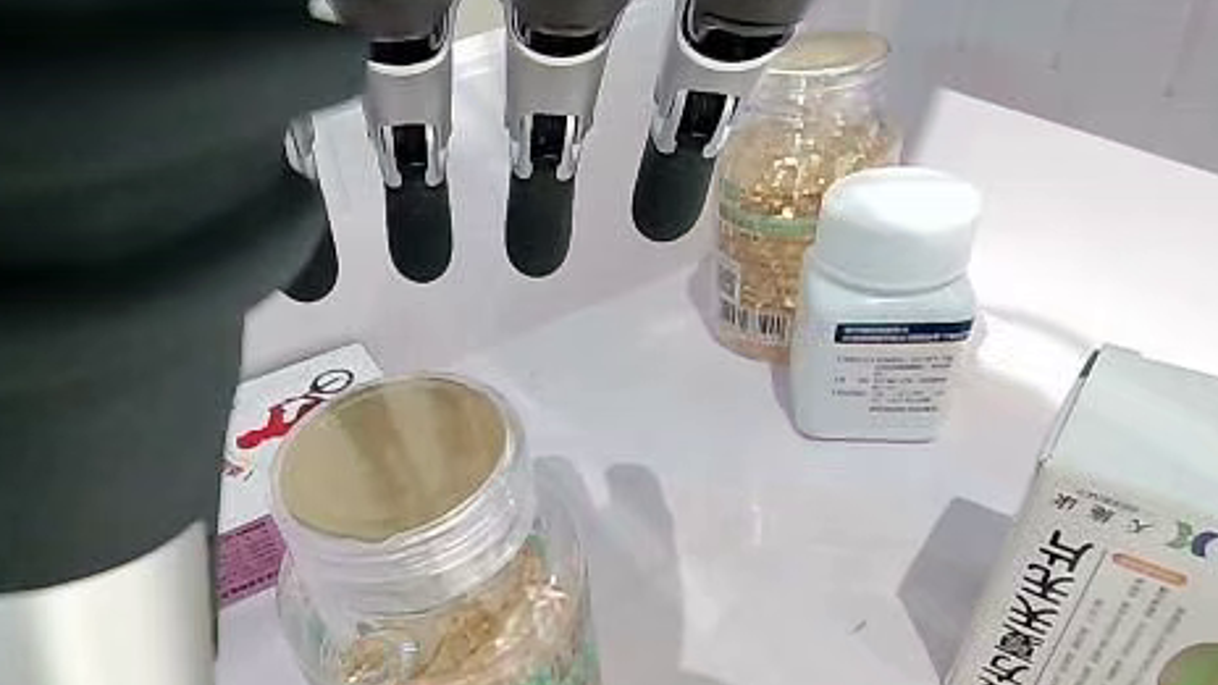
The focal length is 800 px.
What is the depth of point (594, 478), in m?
0.246
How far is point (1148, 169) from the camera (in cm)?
21.8
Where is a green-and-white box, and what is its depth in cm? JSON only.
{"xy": [1166, 573], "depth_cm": 13.6}
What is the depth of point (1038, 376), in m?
0.241
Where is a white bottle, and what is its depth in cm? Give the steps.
Pixel: (891, 303)
Opposite edges: (870, 441), (904, 165)
Apparent size = sqrt((904 - 870)^2 + (441 - 165)^2) = 278 px
Actual size ≈ 7.8 cm
Distance = focal length * actual size / apparent size = 800 * 7.8 / 278 = 22.4 cm
